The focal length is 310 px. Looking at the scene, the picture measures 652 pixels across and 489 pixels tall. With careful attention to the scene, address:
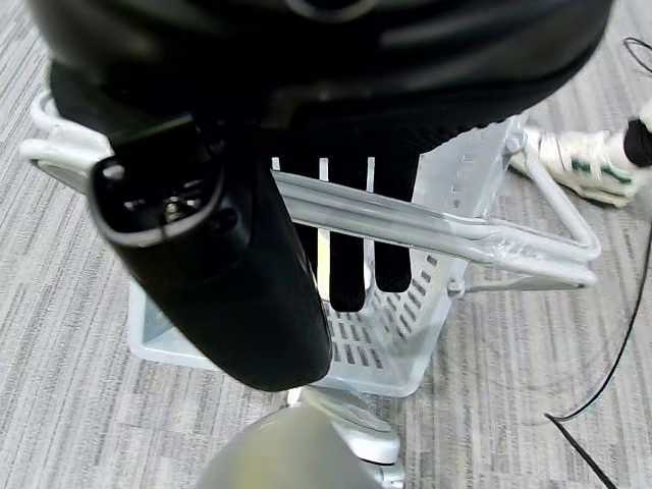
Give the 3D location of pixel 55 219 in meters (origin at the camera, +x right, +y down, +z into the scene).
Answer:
(-0.711, -0.094, 0.802)

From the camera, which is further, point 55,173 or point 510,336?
point 510,336

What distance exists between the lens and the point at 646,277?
24.97 inches

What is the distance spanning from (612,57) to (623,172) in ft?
1.672

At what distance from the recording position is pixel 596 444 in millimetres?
531

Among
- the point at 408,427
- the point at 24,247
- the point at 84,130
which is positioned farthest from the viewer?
the point at 24,247

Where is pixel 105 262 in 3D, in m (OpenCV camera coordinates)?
(-0.530, 0.017, 0.737)

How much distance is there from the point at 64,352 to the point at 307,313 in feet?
2.690

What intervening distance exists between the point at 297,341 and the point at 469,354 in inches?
24.26

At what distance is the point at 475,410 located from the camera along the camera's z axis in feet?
1.846

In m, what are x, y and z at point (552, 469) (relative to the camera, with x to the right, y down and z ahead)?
(0.389, 0.367, 0.521)

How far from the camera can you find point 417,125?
2.37 inches

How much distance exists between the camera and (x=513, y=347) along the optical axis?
60.0cm

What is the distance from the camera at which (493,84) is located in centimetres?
5.3

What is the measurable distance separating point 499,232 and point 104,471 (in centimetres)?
76.5

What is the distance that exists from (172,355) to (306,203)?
0.223 m

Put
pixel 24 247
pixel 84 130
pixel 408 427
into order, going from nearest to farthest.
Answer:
pixel 84 130, pixel 408 427, pixel 24 247

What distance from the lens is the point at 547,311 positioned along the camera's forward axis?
0.623 metres

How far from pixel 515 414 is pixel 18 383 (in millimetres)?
997

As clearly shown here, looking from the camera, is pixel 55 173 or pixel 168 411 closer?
pixel 55 173

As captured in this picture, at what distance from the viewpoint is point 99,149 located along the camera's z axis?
0.113 m

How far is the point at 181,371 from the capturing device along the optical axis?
618 millimetres
